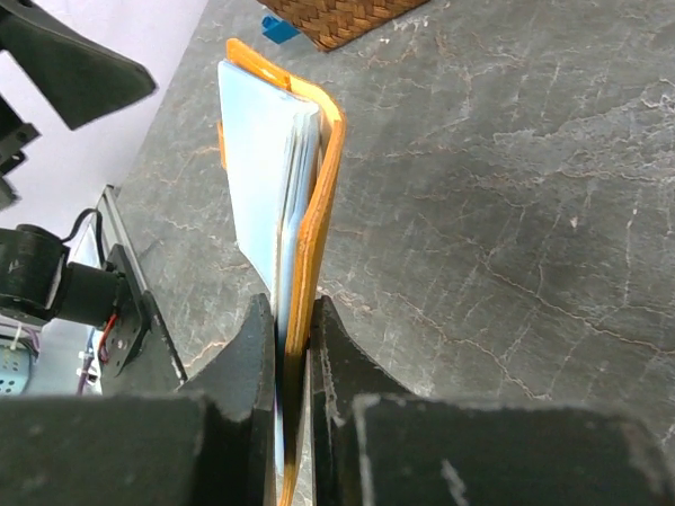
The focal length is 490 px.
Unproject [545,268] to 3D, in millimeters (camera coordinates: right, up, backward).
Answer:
(81, -6, -195)

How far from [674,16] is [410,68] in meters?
0.13

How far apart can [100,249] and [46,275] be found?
0.716 ft

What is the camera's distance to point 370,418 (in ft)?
0.11

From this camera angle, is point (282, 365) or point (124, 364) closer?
point (282, 365)

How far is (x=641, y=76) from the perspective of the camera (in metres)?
0.19

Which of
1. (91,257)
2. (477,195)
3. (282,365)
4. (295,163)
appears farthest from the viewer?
(91,257)

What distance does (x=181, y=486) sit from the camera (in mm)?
30

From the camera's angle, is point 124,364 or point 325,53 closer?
point 325,53

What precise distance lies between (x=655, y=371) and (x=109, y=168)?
784 mm

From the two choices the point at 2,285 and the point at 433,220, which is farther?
the point at 2,285

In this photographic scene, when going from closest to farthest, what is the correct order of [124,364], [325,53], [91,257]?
1. [325,53]
2. [124,364]
3. [91,257]

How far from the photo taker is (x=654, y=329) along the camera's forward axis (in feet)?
0.54

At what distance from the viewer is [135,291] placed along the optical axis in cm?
50.4

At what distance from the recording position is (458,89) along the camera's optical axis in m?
0.26

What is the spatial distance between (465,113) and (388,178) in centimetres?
5.4

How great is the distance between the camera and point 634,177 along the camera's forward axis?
0.18 m

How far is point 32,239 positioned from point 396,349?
0.39m

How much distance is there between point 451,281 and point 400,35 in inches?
6.79

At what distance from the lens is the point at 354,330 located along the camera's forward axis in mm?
260

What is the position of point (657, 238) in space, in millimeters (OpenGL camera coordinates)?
(107, 5, -170)

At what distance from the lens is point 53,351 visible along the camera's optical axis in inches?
27.42

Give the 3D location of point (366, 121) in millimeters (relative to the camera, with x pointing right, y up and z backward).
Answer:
(18, 83, -309)
